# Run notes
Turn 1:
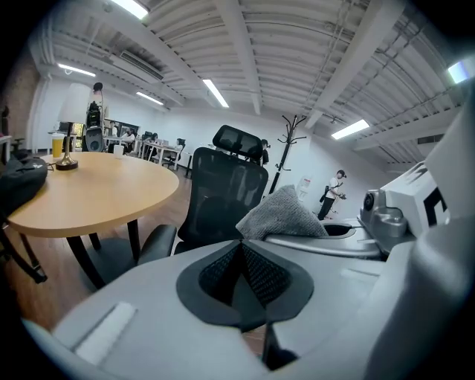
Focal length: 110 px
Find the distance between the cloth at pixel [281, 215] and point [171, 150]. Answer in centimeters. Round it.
~402 centimetres
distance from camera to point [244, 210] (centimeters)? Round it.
~71 centimetres
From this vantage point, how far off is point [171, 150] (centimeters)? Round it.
~323 centimetres
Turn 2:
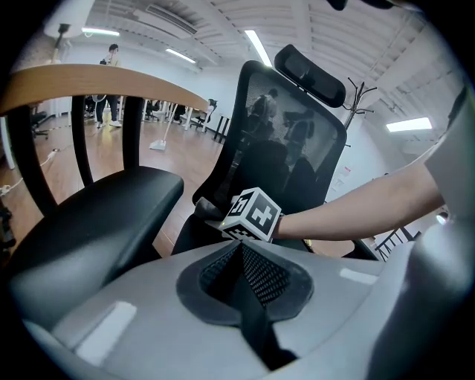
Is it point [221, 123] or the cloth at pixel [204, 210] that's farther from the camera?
point [221, 123]
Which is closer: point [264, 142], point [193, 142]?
point [264, 142]
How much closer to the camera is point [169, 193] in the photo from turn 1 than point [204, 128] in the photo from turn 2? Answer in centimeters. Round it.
297 centimetres
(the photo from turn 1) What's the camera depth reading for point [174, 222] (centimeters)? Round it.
~136 centimetres
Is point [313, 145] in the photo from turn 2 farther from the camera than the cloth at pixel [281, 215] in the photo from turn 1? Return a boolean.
true
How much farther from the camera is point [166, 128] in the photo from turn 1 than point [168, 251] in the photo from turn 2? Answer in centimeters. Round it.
333 centimetres
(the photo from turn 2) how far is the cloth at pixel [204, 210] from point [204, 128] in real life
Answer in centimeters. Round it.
~393 centimetres
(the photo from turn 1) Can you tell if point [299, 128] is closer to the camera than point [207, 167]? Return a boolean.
false
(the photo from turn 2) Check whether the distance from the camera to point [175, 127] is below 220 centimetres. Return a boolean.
false
